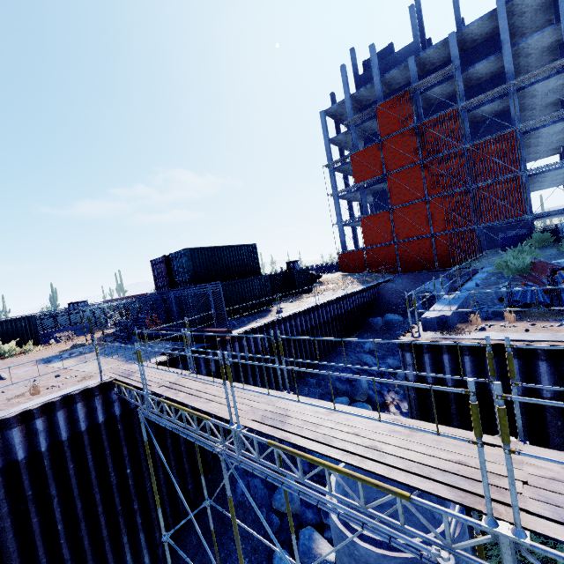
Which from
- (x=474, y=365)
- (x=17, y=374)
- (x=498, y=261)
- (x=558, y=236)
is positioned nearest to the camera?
(x=474, y=365)

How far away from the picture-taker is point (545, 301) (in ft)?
30.3

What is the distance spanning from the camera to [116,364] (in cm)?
1184

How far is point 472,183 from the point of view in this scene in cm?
2947

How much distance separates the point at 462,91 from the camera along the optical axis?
1140 inches

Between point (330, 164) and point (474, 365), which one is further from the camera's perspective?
point (330, 164)

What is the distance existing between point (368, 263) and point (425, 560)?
3470cm

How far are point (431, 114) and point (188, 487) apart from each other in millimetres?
43087

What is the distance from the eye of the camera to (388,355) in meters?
20.1

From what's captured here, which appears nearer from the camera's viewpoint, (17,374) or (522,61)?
(17,374)

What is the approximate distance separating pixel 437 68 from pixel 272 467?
44535 mm

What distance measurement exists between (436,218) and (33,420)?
113 feet

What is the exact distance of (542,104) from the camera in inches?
1185

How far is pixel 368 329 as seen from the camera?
76.9ft

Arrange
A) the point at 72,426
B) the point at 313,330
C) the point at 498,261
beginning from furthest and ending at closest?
1. the point at 498,261
2. the point at 313,330
3. the point at 72,426

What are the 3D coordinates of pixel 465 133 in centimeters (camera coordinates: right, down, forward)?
(1907, -1541, 2927)

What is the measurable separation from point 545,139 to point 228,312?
36.7 meters

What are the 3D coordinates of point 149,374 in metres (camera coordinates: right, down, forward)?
(-4.43, 3.10, 9.41)

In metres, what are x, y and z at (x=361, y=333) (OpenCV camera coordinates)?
(6.47, 4.18, 22.89)

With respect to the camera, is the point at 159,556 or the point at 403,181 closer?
the point at 159,556

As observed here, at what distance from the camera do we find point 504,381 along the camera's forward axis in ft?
23.6

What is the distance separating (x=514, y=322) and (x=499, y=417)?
7838 millimetres

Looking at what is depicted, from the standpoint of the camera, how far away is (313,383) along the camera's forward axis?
16906mm
